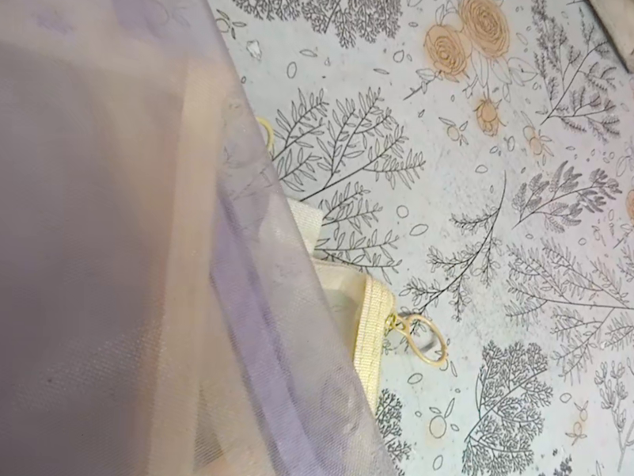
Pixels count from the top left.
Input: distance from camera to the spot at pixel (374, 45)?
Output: Roughly 254 mm
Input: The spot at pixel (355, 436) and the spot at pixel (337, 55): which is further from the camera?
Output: The spot at pixel (337, 55)
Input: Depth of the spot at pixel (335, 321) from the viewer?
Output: Roughly 215 mm
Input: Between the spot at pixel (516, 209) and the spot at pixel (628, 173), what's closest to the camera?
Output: The spot at pixel (516, 209)
